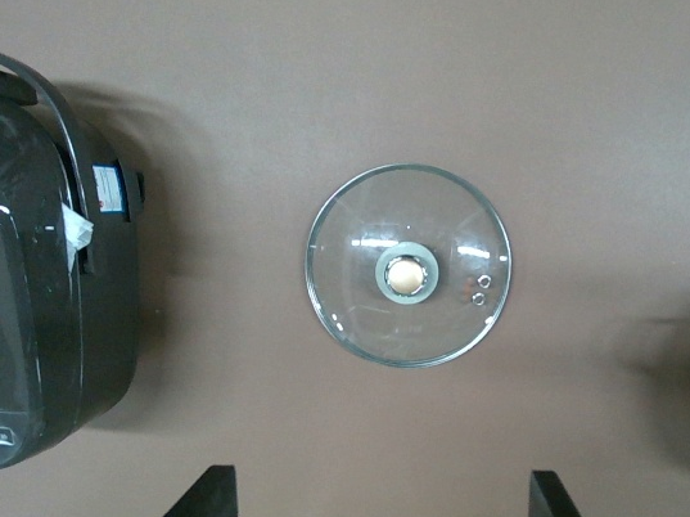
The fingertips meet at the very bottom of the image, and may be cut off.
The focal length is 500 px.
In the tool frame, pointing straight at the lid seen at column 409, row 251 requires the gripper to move up.
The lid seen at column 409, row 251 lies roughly 0.403 meters from the fingertips.
